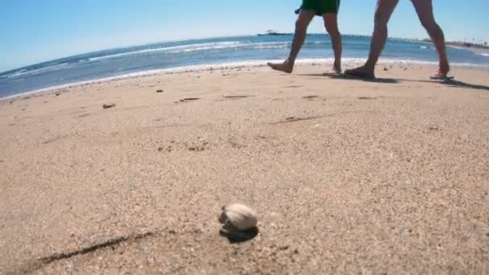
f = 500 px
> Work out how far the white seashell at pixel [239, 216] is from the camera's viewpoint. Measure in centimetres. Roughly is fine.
56 cm
